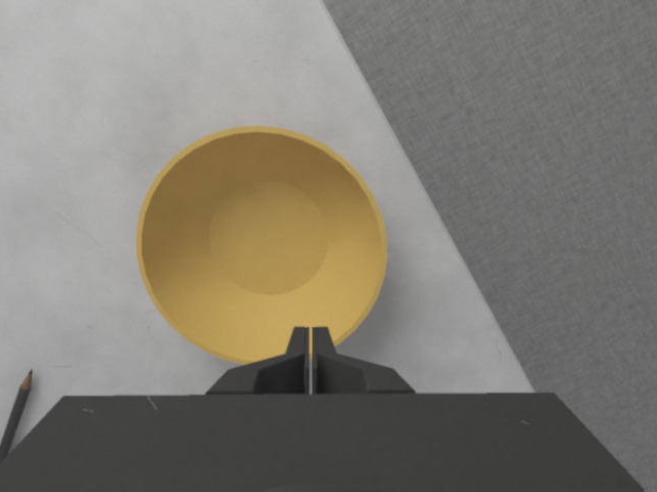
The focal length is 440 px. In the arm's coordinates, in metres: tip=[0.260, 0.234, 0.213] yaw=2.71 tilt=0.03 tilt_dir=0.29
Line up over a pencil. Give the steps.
Pencil: pixel (13, 420)
Going straight down, the gripper lands at: (315, 255)
Gap right in the image: about -0.205 m
Gap up in the image: about -0.119 m
Image right, in the arm's axes = (cos(yaw), sin(yaw)) = (cos(2.71), sin(2.71)) = (-0.908, 0.418)
Image up, in the arm's axes = (-sin(yaw), cos(yaw)) = (-0.418, -0.908)
Move = gap right * image right + gap up * image up = -0.205 * (-0.908, 0.418) + (-0.119) * (-0.418, -0.908) = (0.236, 0.022) m
Target = tip + move = (0.260, 0.234) + (0.236, 0.022) = (0.496, 0.256) m
Length of the move = sqrt(0.236^2 + 0.022^2) = 0.237 m
Lined up already (within 0.02 m)? 0.237 >= 0.02, so no
